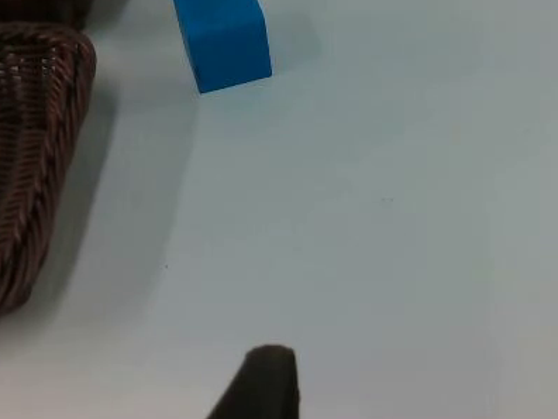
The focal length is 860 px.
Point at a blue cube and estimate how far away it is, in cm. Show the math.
Pixel: (223, 30)
Opposite edges: (183, 42), (265, 21)
Apparent size = sqrt((265 - 183)**2 + (42 - 21)**2) = 85 px
Real size ~ 5.1 cm
Distance from the camera = focal length * real size / apparent size = 860 * 5.1 / 85 = 51.6 cm
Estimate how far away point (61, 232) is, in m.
0.48
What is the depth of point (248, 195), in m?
0.49
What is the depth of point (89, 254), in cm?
47.0
